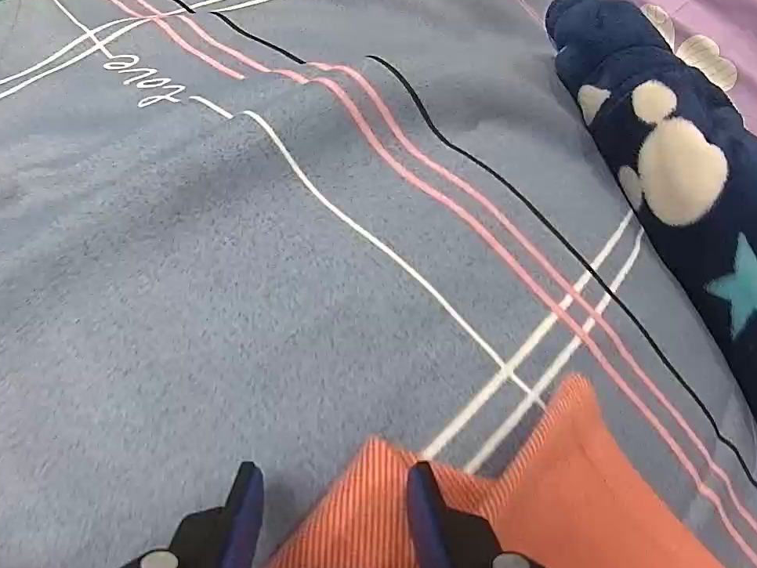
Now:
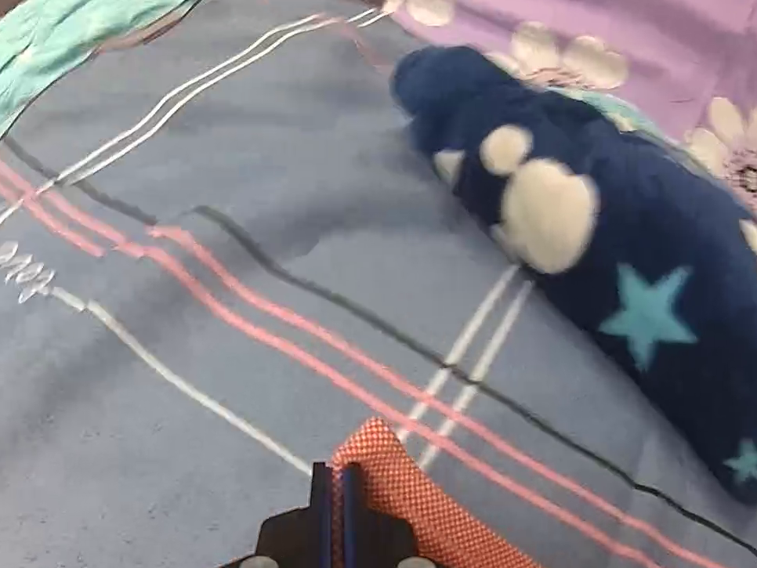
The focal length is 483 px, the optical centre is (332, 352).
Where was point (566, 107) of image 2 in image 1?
[706, 86]
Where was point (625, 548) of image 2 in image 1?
[708, 489]
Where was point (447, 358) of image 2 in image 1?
[592, 263]
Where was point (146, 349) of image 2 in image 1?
[303, 171]
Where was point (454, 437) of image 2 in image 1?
[594, 336]
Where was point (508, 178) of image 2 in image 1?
[653, 127]
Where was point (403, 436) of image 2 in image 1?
[553, 321]
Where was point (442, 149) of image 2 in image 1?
[590, 84]
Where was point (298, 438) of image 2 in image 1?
[461, 296]
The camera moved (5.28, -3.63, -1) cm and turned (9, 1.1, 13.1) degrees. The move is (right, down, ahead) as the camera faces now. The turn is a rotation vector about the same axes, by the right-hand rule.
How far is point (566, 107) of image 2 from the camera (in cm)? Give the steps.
Same point in image 1: (706, 86)
Lens distortion: too large to triangulate
Estimated depth ~ 24.8 cm
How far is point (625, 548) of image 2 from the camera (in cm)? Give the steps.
Same point in image 1: (708, 489)
Lens distortion: too large to triangulate
Estimated depth ~ 16.5 cm
